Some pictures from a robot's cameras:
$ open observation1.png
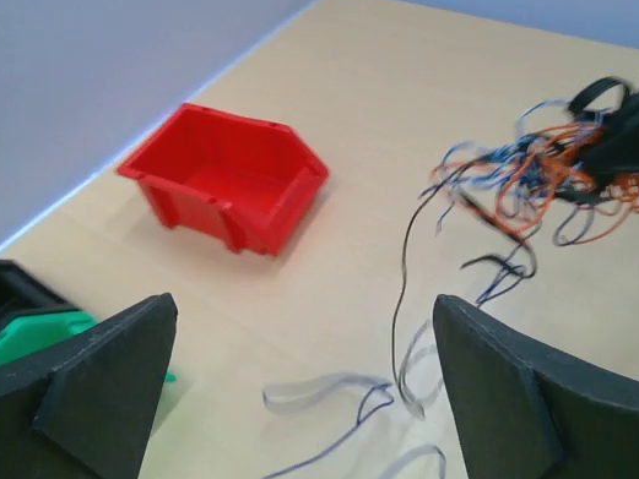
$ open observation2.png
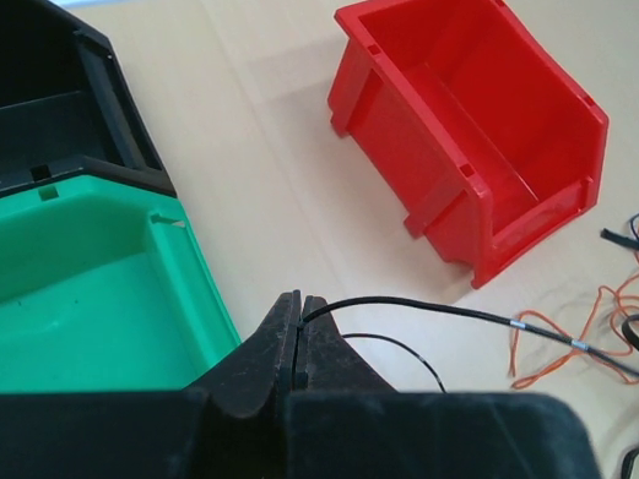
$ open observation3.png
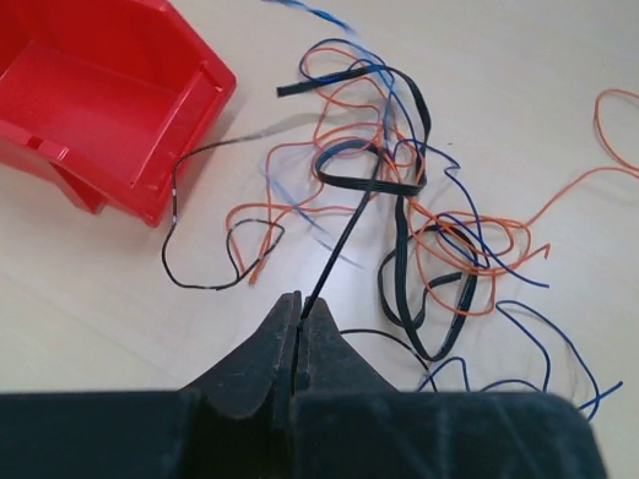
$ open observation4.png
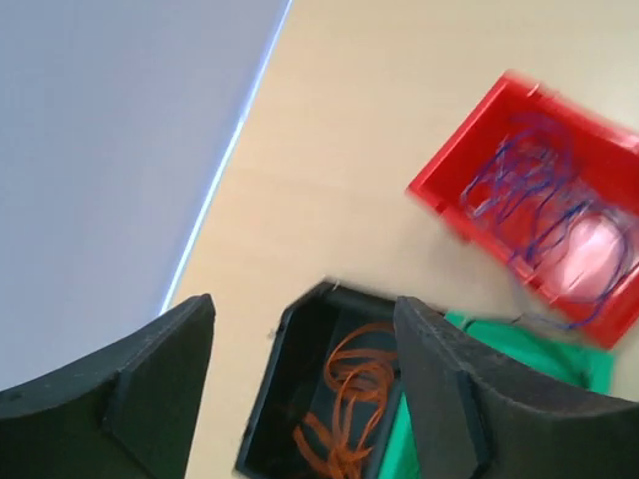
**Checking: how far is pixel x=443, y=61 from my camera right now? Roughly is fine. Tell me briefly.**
Pixel x=443, y=61 appears at a camera distance of 49 cm.

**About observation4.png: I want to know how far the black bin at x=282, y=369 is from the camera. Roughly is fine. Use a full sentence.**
The black bin at x=282, y=369 appears at a camera distance of 41 cm.

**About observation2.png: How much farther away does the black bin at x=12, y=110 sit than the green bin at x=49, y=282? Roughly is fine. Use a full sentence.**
The black bin at x=12, y=110 sits deeper in the scene than the green bin at x=49, y=282, by 4 cm.

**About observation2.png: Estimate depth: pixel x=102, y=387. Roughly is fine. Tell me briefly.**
Pixel x=102, y=387 appears at a camera distance of 24 cm.

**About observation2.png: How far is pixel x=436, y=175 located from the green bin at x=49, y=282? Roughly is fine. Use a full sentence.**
The actual distance between pixel x=436, y=175 and the green bin at x=49, y=282 is close to 22 cm.

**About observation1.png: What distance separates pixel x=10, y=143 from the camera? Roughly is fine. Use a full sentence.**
Seen from the camera, pixel x=10, y=143 lies at a depth of 52 cm.

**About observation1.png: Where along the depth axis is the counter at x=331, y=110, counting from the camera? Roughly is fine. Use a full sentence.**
The photo places the counter at x=331, y=110 at a depth of 63 cm.

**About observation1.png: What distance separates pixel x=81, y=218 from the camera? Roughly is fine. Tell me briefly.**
The distance from the camera to pixel x=81, y=218 is 56 cm.

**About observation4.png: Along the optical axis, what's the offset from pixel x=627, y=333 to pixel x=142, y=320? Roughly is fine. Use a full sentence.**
From the camera, pixel x=142, y=320 is more distant than pixel x=627, y=333 by 23 cm.

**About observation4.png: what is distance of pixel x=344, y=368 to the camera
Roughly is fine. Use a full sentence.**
From where the picture was taken, pixel x=344, y=368 is about 44 cm away.

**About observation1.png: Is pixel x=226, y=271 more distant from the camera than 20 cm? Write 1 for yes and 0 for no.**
1

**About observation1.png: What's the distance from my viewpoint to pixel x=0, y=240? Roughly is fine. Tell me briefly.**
The camera's distance to pixel x=0, y=240 comes out to 55 cm.

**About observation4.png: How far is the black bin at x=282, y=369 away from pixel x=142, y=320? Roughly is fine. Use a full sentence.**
The Euclidean distance from the black bin at x=282, y=369 to pixel x=142, y=320 measures 24 cm.

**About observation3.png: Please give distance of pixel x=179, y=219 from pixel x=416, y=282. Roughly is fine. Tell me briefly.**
The distance of pixel x=179, y=219 from pixel x=416, y=282 is about 16 cm.

